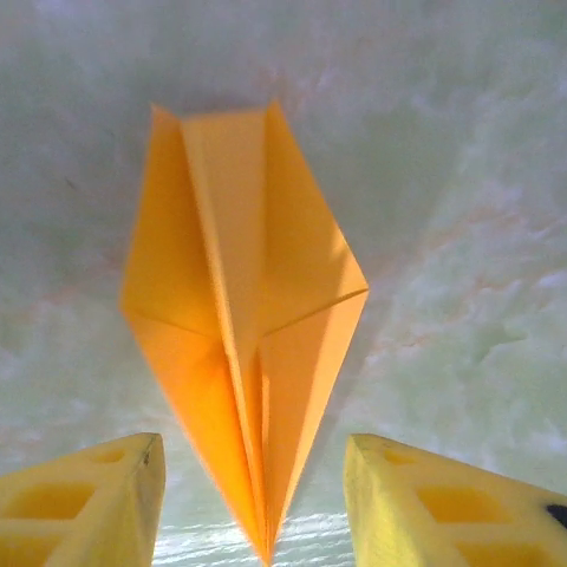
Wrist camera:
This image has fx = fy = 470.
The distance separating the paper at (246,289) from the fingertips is 9.6 centimeters.
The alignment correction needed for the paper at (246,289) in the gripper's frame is 0.4 centimeters to the left and 2.1 centimeters down.
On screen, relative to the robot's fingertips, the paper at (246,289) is higher.
